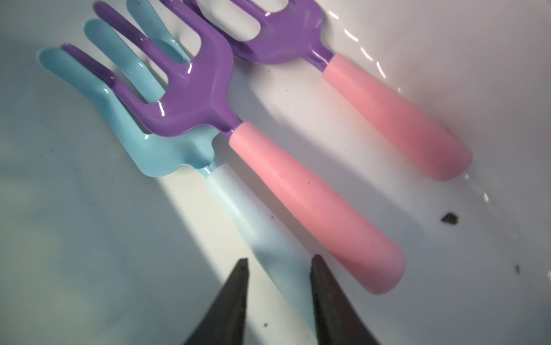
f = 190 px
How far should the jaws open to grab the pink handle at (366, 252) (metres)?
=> Approximately 0.024 metres.
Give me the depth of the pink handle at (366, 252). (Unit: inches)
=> About 3.7 inches.
